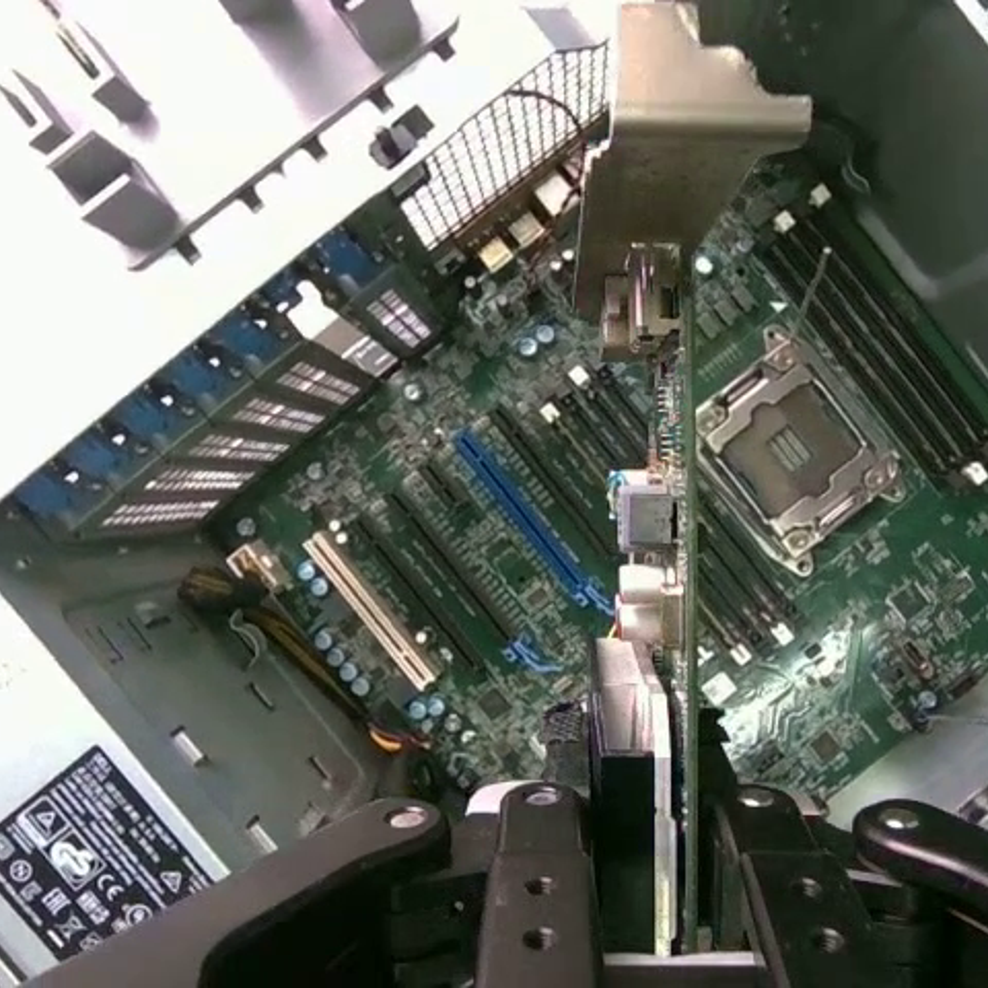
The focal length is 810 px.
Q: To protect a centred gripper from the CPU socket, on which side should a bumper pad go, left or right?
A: right
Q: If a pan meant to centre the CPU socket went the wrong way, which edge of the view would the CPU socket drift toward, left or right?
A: right
